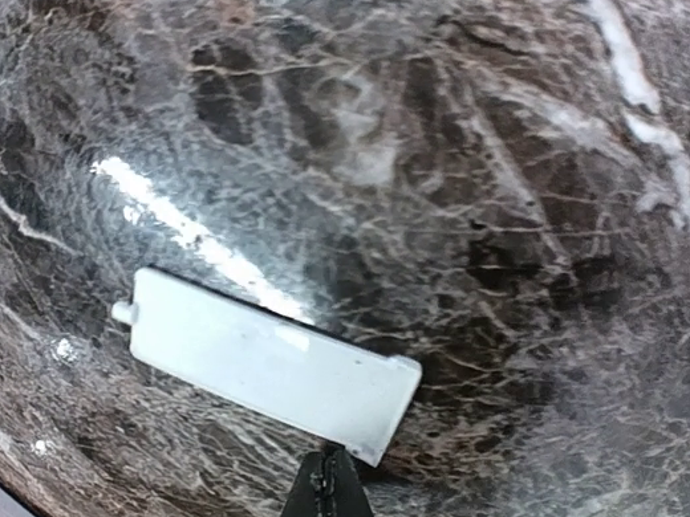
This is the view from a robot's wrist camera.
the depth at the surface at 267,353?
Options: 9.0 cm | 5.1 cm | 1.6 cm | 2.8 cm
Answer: 9.0 cm
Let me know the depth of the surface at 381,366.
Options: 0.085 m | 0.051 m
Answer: 0.085 m
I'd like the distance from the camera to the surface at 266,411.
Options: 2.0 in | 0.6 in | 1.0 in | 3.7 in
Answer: 3.7 in
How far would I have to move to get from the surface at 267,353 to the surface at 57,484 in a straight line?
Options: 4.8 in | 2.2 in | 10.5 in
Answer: 4.8 in
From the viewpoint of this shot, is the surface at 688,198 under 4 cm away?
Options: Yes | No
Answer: No
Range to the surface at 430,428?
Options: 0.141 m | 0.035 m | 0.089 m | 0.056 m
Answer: 0.089 m
